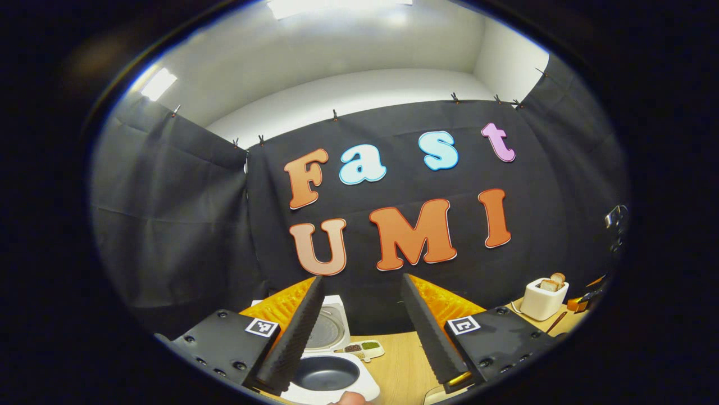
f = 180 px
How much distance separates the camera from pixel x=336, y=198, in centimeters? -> about 87.4 centimeters
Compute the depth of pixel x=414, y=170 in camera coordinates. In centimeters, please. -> about 80.6 centimeters
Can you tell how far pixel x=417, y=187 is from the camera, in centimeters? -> about 78.4 centimeters
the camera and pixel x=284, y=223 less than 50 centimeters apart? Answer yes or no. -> no
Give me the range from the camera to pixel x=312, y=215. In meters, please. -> about 0.896 meters
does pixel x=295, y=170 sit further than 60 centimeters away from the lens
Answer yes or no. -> yes
